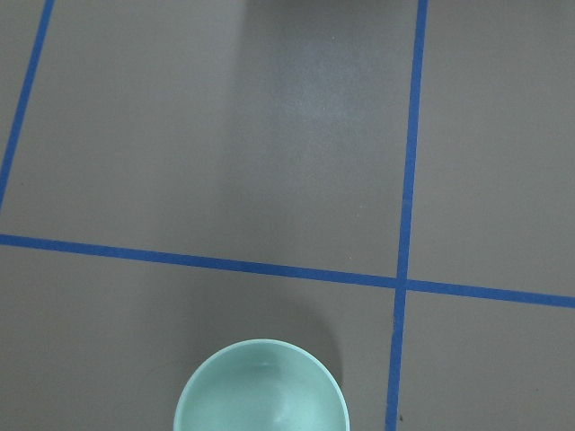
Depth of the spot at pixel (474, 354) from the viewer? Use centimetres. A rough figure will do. 38
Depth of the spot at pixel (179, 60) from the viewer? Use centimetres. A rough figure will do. 43
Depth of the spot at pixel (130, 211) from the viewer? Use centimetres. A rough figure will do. 41
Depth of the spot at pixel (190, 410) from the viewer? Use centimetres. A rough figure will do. 33
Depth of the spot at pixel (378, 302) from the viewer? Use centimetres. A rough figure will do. 39
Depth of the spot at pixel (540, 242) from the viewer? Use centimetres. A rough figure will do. 40
